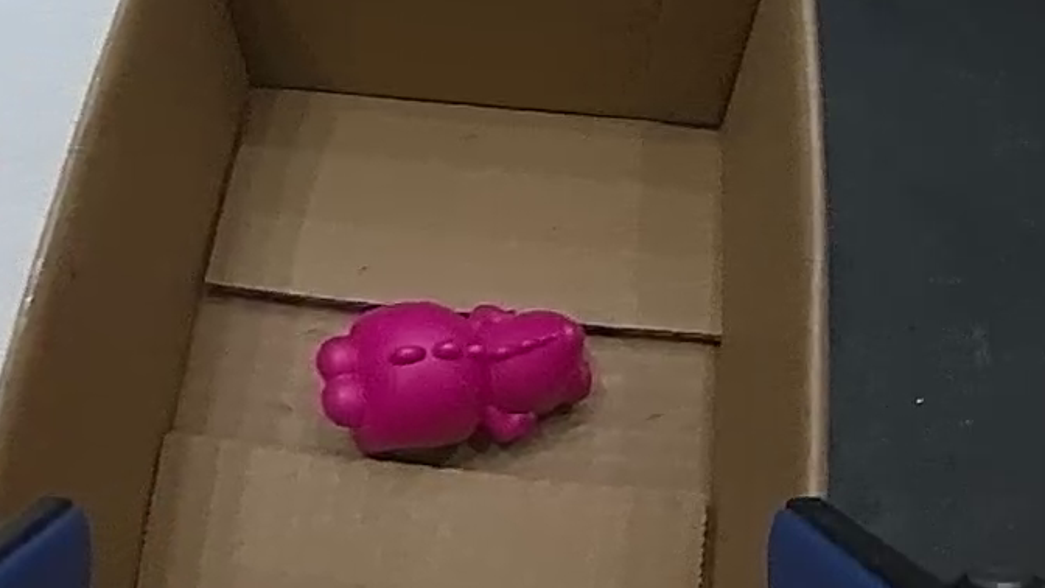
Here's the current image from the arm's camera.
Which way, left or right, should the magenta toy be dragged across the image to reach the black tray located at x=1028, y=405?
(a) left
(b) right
b

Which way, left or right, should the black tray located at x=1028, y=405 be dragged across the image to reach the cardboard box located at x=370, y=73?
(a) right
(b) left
b

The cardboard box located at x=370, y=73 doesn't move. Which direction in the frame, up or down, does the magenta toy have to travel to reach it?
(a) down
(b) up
b

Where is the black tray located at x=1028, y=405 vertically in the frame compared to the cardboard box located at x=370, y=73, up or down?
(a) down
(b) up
a

